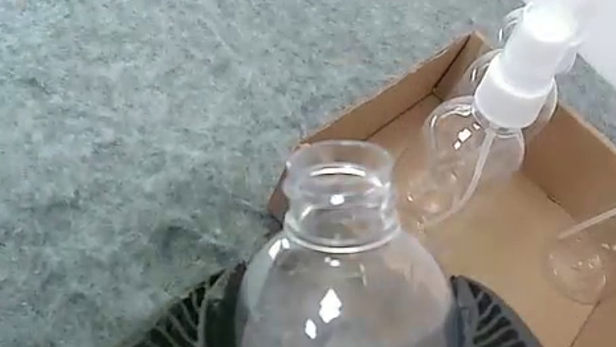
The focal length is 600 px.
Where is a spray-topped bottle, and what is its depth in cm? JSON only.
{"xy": [469, 148], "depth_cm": 25.7}
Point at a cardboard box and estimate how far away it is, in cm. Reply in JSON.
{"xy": [575, 175], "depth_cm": 37.8}
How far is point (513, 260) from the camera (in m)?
0.357
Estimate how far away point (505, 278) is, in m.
0.348
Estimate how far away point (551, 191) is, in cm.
39.5
